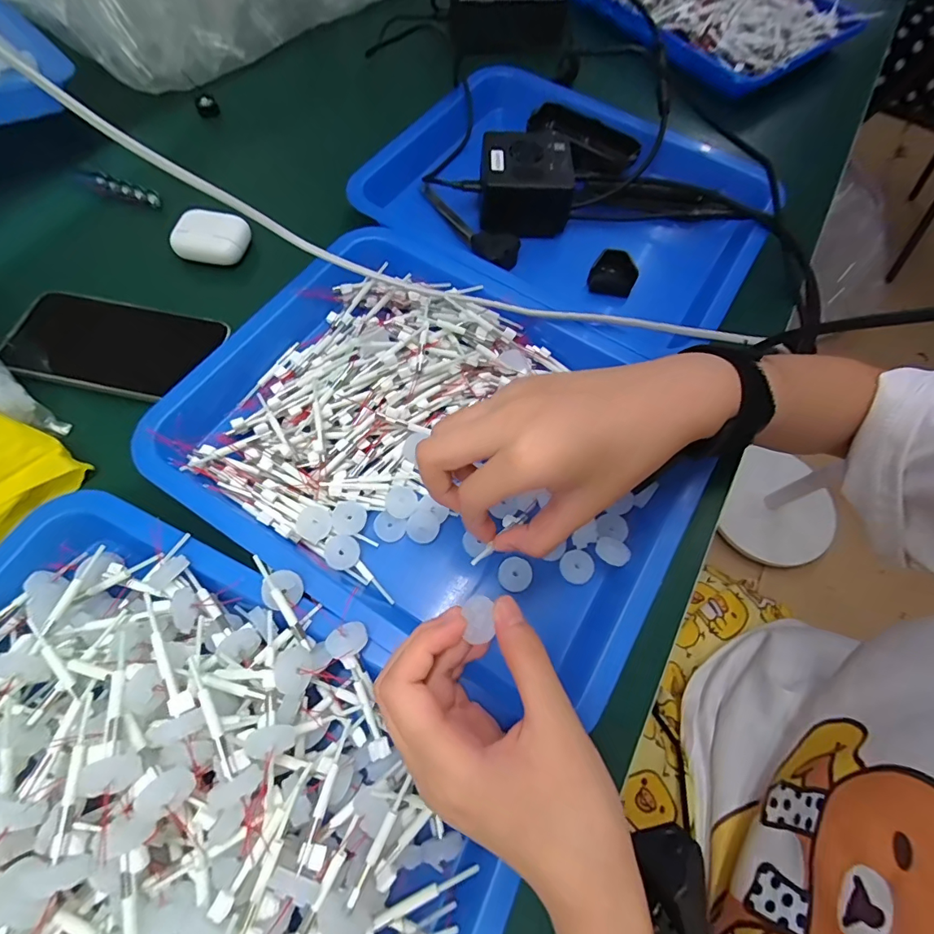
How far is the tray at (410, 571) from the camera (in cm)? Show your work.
Opposite edges: (182, 379), (602, 716)
Physical size ≈ 37.4 cm
Apparent size = √((602 − 182)² + (716 − 379)²) = 538 px
Focal length ≈ 460 px
Distance from the camera = focal length × physical size / apparent size = 460 × 37.4 / 538 = 32.0 cm
